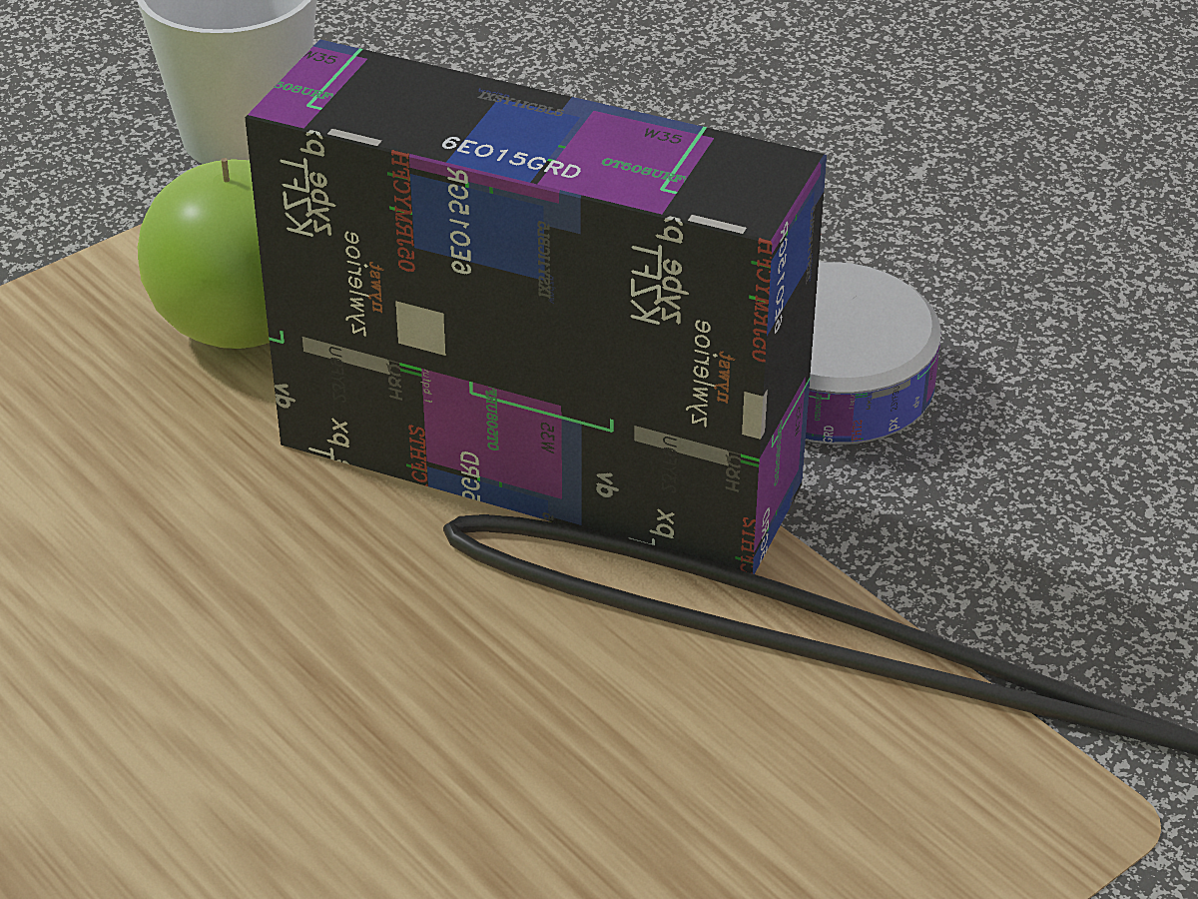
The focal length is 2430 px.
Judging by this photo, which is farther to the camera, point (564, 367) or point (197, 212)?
point (197, 212)

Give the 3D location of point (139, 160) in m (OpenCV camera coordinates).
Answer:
(-0.215, -0.135, 1.135)

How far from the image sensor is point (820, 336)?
0.978m

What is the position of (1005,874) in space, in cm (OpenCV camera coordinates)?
(13.6, 14.2, 81.3)

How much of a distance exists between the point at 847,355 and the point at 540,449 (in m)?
0.135

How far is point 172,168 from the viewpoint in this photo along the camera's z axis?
3.708 feet

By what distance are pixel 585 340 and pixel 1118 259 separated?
1.022ft

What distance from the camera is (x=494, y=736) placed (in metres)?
0.859

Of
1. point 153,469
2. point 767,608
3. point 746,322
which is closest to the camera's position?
point 746,322

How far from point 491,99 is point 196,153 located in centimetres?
28.7

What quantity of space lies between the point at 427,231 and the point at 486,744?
0.185m

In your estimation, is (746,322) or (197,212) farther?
(197,212)

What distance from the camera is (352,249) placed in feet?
2.939

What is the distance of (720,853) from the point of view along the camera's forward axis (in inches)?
32.25

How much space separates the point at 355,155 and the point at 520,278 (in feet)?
0.240

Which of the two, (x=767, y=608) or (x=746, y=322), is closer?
(x=746, y=322)

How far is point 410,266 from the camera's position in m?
0.890

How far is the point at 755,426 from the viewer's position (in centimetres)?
87.2

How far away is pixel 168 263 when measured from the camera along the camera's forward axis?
0.983m

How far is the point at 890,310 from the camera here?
991mm

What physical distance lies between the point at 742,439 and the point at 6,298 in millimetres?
360

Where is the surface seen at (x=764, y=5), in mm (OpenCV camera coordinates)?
(84, -227, 1243)

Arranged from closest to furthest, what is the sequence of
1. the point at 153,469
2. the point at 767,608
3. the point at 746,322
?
the point at 746,322, the point at 767,608, the point at 153,469
